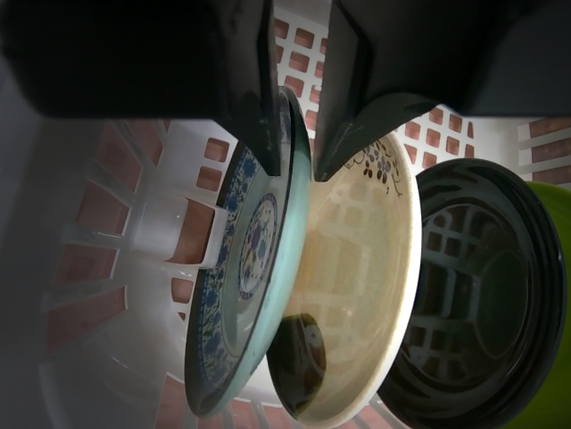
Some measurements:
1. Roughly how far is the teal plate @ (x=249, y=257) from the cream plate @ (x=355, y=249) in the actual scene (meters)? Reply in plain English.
Going straight from the teal plate @ (x=249, y=257) to the cream plate @ (x=355, y=249) covers 0.053 meters.
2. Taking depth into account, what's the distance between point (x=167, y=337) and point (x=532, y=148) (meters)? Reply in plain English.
distance from point (x=167, y=337) to point (x=532, y=148) is roughly 0.323 meters
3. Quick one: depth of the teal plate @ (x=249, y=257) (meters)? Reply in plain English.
Along the camera's viewing axis, the teal plate @ (x=249, y=257) is 0.179 meters out.
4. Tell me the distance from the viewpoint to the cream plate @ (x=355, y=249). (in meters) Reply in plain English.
From the viewpoint of this photo, the cream plate @ (x=355, y=249) is 0.166 meters away.
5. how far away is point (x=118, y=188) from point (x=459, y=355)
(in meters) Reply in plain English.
The distance from point (x=459, y=355) to point (x=118, y=188) is 0.184 meters.
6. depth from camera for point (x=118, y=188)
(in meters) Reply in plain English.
The range from the camera to point (x=118, y=188) is 0.153 meters.
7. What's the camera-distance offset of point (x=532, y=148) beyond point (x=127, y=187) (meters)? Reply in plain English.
The distance from the camera to point (x=532, y=148) exceeds that to point (x=127, y=187) by 0.128 meters.
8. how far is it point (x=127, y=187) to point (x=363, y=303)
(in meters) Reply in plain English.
The distance separating point (x=127, y=187) and point (x=363, y=303) is roughly 0.120 meters.
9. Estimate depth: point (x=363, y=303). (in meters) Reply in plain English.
Seen from the camera, point (x=363, y=303) lies at a depth of 0.146 meters.
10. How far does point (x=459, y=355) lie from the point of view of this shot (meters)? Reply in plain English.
Along the camera's viewing axis, point (x=459, y=355) is 0.178 meters out.
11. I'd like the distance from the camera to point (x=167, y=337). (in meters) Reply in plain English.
Point (x=167, y=337) appears at a camera distance of 0.228 meters.
